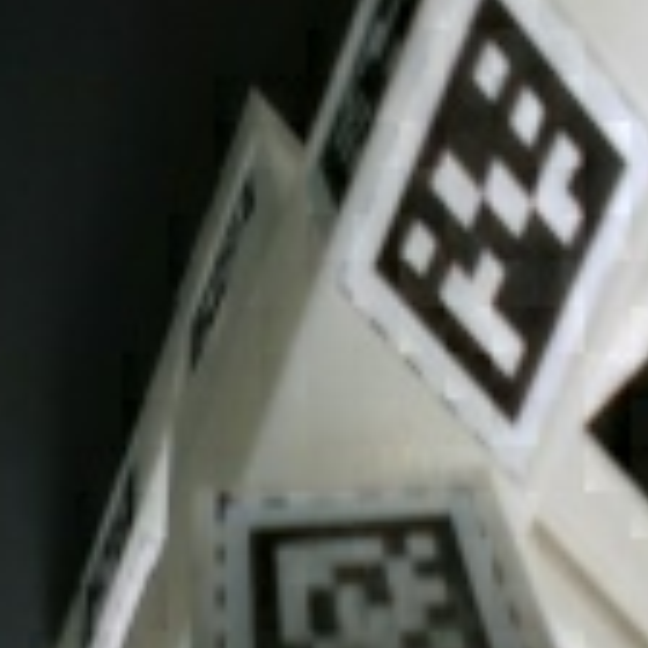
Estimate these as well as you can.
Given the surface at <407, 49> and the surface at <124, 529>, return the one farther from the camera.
the surface at <124, 529>
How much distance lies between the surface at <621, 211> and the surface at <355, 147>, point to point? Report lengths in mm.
28 millimetres
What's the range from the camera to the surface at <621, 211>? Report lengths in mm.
98 millimetres
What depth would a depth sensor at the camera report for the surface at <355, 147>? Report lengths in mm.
99 millimetres
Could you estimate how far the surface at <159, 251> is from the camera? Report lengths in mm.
194 millimetres
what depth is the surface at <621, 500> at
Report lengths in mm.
114 millimetres
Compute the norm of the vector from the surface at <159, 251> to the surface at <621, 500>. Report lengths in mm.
110 millimetres
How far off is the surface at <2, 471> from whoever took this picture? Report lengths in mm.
198 millimetres
